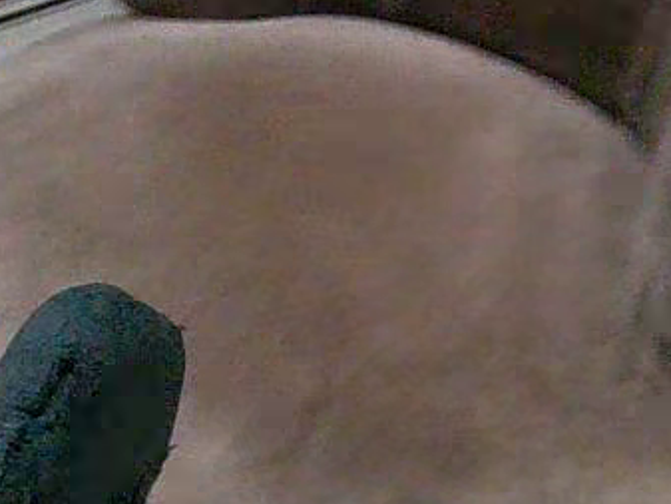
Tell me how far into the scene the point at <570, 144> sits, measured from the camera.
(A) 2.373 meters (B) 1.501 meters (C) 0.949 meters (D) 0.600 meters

D

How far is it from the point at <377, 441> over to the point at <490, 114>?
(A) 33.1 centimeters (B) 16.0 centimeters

A

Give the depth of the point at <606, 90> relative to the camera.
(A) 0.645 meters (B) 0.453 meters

A

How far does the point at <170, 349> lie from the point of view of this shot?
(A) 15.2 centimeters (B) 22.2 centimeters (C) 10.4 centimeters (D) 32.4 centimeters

C

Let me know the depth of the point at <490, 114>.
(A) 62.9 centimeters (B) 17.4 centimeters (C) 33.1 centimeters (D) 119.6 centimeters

A

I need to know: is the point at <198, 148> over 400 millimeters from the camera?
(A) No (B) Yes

B

